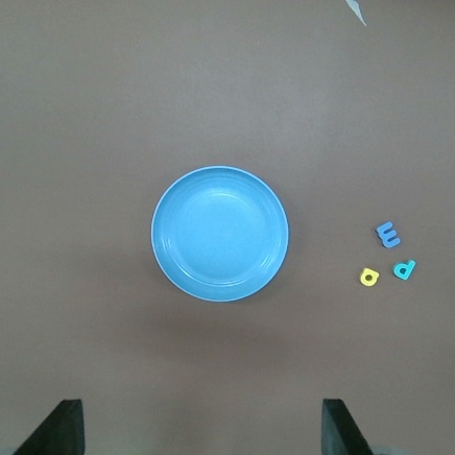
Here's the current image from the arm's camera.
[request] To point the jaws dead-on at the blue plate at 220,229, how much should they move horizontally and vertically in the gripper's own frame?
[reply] left 0.1 inches and up 2.4 inches
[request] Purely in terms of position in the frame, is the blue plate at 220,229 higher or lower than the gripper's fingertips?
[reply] higher
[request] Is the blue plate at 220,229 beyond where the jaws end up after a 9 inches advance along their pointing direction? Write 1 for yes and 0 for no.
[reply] 1
